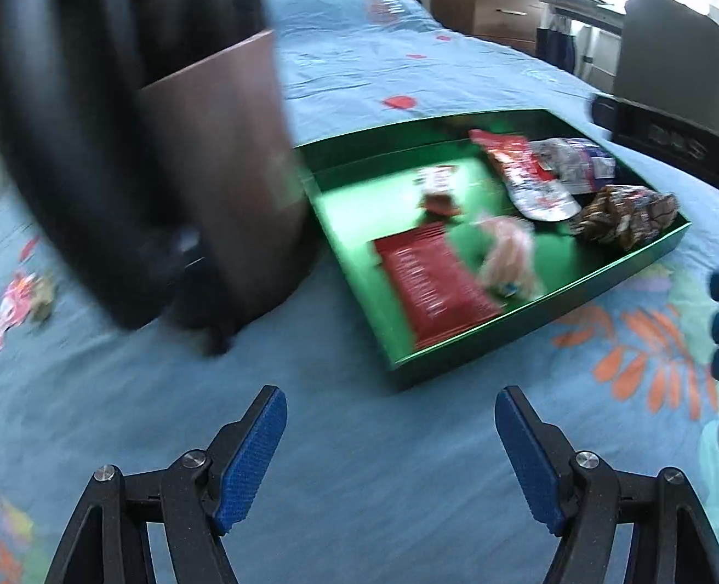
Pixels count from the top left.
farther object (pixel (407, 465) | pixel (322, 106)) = pixel (322, 106)
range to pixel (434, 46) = 632 millimeters
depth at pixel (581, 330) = 169 millimeters
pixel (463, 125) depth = 305 millimeters
